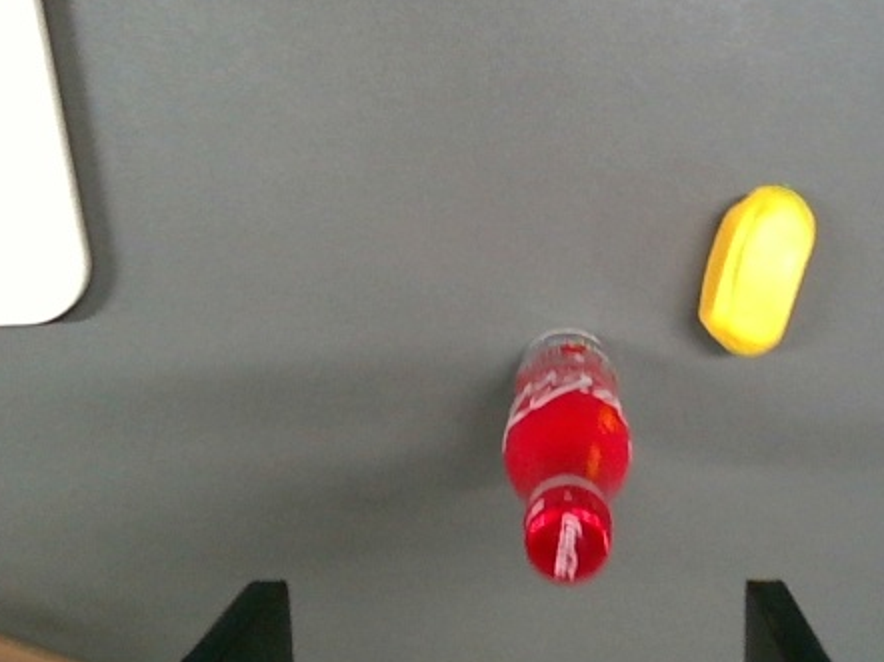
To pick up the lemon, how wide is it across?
~49 mm
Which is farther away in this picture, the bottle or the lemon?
The lemon
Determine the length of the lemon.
~83 mm
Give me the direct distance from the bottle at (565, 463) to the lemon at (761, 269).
~155 mm
